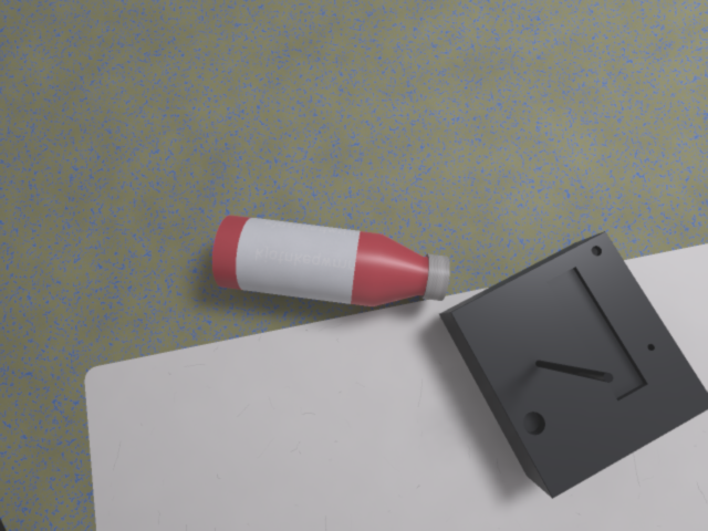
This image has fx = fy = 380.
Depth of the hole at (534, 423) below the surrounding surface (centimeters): 0.7cm
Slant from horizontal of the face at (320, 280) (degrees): 35 degrees
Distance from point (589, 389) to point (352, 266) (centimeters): 16.3cm
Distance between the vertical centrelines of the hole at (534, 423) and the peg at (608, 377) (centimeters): 3.5cm
